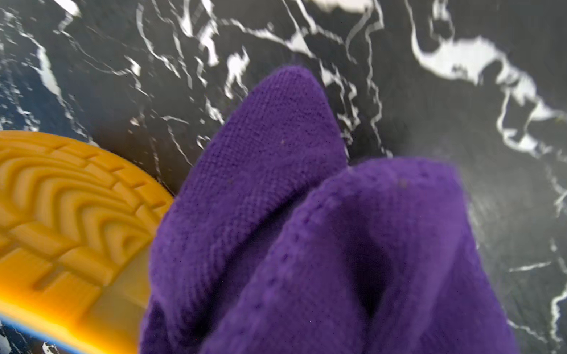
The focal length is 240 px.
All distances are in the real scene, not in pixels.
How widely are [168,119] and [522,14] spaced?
0.563 feet

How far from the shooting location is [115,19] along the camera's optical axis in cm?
14.2

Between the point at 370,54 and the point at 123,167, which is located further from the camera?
the point at 123,167

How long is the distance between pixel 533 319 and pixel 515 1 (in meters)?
0.13

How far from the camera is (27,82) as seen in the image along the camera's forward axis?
0.564ft

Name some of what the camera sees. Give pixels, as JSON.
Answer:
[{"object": "cloth", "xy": [309, 240]}]

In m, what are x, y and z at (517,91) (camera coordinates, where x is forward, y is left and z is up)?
(0.097, -0.096, 0.033)

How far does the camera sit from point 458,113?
0.343 feet

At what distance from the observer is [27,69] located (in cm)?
16.9

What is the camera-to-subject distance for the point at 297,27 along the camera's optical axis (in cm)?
11.6

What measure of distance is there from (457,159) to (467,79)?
0.03 metres

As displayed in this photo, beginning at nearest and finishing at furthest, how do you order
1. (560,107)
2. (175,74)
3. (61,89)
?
(560,107) → (175,74) → (61,89)

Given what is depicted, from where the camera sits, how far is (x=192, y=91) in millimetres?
138

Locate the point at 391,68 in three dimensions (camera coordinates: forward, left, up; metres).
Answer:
(0.108, -0.048, 0.045)

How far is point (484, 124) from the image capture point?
10.3cm

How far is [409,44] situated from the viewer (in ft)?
0.34

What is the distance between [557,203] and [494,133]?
0.128ft

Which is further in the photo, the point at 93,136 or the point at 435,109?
the point at 93,136
